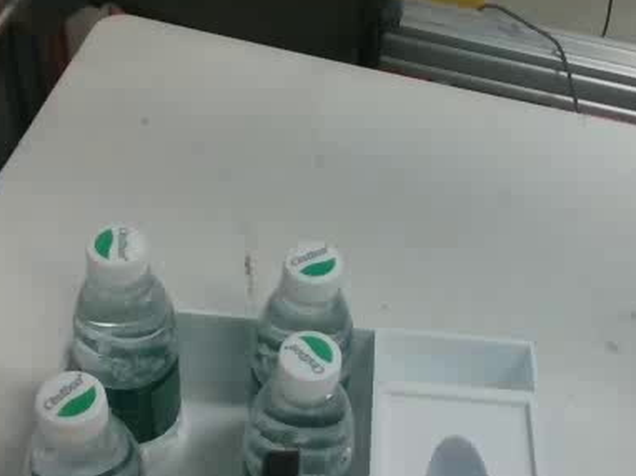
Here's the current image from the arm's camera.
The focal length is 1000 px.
(1) For this image, determine the depth of the spot at (137, 210).
Solution: Around 81.6cm
(2) Depth reading at the table near (483, 185)?
Solution: Around 86.6cm
(3) The open box near (452, 360) vs the spot at (25, 172): is the first one farther from the camera?
Solution: No
(4) Now determine: the spot at (155, 5) or the spot at (195, 295), which is farther from the camera?
Solution: The spot at (155, 5)
(5) How far apart, point to point, are the spot at (623, 123) and the open box near (452, 360)?
Solution: Around 38.2cm
(6) How far back from the spot at (94, 385) is the spot at (623, 123) along the optical axis?
Solution: Around 46.5cm
(7) I'd like the distance from the camera to the spot at (175, 17).
Solution: Around 101.4cm
(8) Please compute the straight-line distance between the spot at (25, 172) and the table near (483, 185).
Solution: Around 38.1cm
